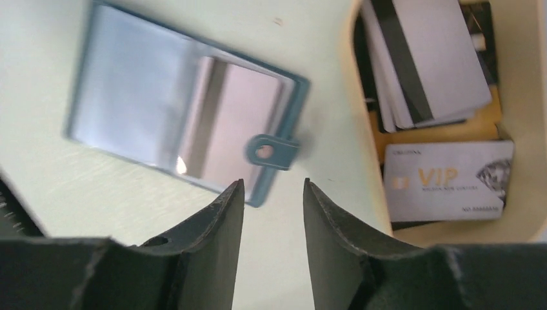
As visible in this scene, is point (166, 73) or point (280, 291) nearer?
point (166, 73)

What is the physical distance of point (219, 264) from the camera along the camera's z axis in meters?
0.08

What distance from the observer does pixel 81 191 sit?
0.735ft

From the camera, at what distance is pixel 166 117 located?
7.82 inches

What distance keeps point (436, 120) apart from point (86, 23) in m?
0.24

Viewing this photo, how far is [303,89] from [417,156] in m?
0.09

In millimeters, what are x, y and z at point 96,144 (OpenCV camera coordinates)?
(-139, -8, 213)

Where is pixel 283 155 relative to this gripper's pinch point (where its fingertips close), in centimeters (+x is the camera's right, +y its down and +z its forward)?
(0.7, -1.6, 4.6)

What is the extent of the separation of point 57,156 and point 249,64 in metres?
0.17

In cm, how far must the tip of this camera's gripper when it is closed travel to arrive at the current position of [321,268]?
6.4

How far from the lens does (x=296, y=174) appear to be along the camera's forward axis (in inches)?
8.45

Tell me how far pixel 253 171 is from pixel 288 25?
107mm

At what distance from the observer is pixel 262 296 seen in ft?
0.80

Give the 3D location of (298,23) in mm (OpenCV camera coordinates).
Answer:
(15, -89, 189)

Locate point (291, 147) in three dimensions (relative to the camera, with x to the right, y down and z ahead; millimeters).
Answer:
(11, -5, 198)

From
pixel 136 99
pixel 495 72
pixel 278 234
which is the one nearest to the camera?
pixel 495 72

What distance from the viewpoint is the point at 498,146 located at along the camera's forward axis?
0.602ft

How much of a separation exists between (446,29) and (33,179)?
1.048 feet

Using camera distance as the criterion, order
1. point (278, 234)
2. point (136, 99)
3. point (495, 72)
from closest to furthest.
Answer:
point (495, 72) < point (136, 99) < point (278, 234)

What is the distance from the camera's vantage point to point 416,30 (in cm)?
16.9

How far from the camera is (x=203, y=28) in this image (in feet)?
0.63

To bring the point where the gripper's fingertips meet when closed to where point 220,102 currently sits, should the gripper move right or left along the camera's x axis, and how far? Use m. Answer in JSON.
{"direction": "left", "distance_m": 0.037}

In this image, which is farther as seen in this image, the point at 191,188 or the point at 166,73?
the point at 191,188

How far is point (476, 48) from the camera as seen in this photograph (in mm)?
170

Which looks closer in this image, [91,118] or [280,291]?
[91,118]

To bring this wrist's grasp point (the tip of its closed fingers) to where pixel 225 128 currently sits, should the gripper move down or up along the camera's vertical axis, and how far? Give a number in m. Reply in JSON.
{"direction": "up", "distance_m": 0.035}

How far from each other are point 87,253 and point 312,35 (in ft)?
0.62
